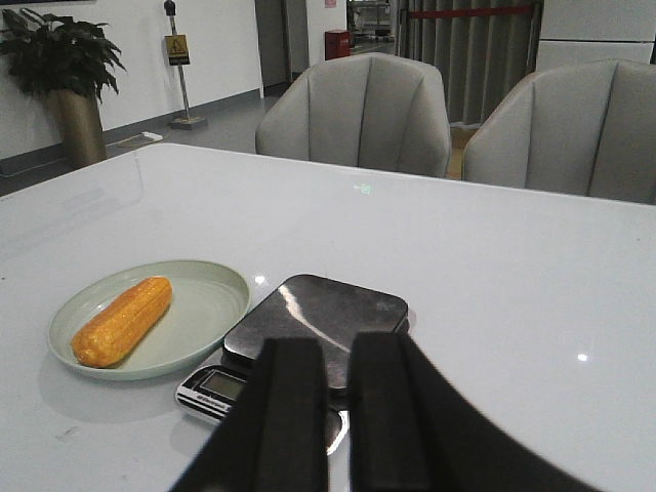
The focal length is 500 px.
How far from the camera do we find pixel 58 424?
419 mm

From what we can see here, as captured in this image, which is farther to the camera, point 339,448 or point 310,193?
point 310,193

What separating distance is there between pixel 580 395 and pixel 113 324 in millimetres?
414

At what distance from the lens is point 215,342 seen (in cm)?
45.7

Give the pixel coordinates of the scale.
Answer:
[318, 313]

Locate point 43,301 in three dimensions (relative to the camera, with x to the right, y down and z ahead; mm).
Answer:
(-326, 79, 590)

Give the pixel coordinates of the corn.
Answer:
(122, 320)

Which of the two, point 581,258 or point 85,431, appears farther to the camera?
point 581,258

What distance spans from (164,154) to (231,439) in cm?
111.8

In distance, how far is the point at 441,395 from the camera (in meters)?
0.087

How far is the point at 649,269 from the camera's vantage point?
60.2 cm

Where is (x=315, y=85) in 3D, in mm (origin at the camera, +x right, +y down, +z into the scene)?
(-25, -374, 1275)

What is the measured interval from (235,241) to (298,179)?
0.264 meters

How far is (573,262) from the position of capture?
0.622 m

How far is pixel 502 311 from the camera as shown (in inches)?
21.10

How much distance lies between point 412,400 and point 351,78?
4.103 ft

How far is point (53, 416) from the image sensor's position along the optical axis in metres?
0.427

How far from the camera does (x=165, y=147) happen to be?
1.181m

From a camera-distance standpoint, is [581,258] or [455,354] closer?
[455,354]
